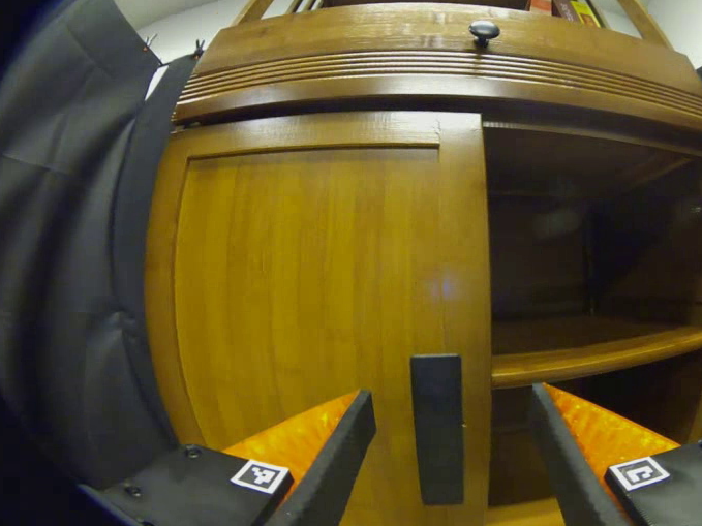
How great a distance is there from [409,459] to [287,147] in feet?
0.934

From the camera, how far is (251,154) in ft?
0.795

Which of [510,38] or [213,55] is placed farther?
[213,55]

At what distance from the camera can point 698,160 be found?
7.22 inches

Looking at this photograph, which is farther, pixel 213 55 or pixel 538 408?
pixel 213 55

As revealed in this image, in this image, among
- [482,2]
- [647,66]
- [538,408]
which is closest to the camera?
[538,408]

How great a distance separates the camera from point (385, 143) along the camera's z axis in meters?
0.226

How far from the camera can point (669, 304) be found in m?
0.262

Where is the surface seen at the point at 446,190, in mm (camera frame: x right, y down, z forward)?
(65, -58, 218)

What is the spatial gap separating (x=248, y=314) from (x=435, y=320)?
13.5 cm

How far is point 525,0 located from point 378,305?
2.632ft

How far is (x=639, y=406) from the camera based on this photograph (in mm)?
306

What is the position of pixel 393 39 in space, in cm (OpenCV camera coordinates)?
(2.1, -22.2, 23.0)

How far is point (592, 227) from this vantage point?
47.1cm

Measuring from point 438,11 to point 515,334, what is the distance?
42.7 centimetres

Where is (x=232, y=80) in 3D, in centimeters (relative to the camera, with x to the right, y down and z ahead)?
(-12.6, -18.3, 25.2)

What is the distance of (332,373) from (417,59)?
285 millimetres

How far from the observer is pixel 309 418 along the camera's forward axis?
0.127 metres

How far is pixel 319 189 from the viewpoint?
0.232 metres

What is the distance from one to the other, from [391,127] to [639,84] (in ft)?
0.834

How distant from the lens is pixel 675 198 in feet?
0.791

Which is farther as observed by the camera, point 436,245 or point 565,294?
point 565,294

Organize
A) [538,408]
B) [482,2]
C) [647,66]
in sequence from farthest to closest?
[482,2], [647,66], [538,408]
